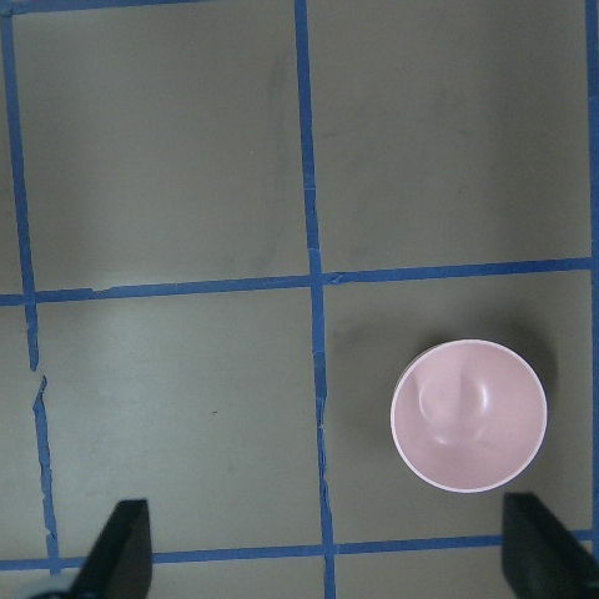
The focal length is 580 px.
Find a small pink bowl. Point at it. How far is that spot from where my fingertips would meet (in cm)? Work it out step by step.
Where the fingertips would meet: pixel (322, 509), depth ≈ 16.0 cm
Small pink bowl: pixel (469, 399), depth ≈ 49.5 cm
Ahead = object depth − fingertip depth = 49.5 − 16.0 = 33.5 cm
Right of the fingertips ≈ 15.1 cm
Down from the fingertips ≈ 2.7 cm
Straight-line distance = √(ahead² + right² + down²) = √(33.5² + 15.1² + 2.7²) = 36.8 cm
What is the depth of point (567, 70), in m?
0.472
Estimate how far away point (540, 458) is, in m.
0.506
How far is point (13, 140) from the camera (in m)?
0.482
